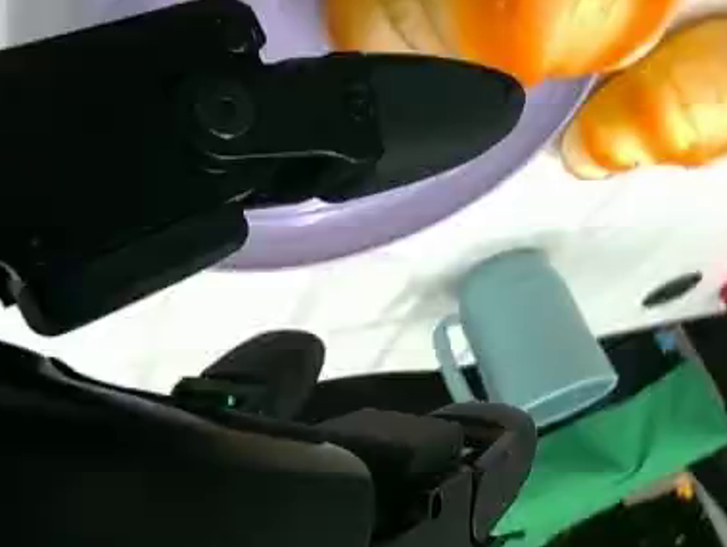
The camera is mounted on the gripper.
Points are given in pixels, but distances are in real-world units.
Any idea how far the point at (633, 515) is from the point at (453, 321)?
roughly 441.4 centimeters
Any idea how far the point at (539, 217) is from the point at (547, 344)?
roughly 7.5 centimeters
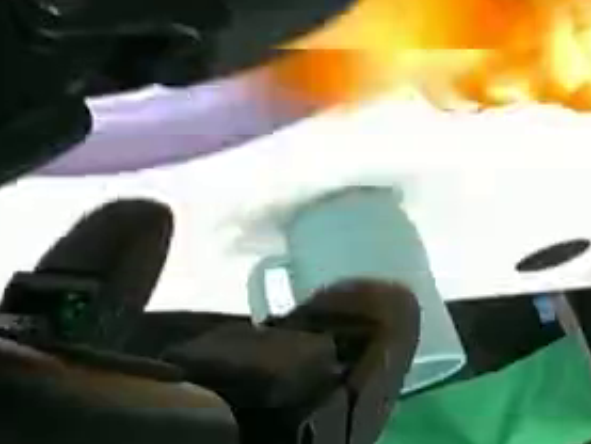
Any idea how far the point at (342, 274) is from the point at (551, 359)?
roughly 71.8 centimeters
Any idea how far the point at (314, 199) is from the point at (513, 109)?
roughly 10.8 centimeters
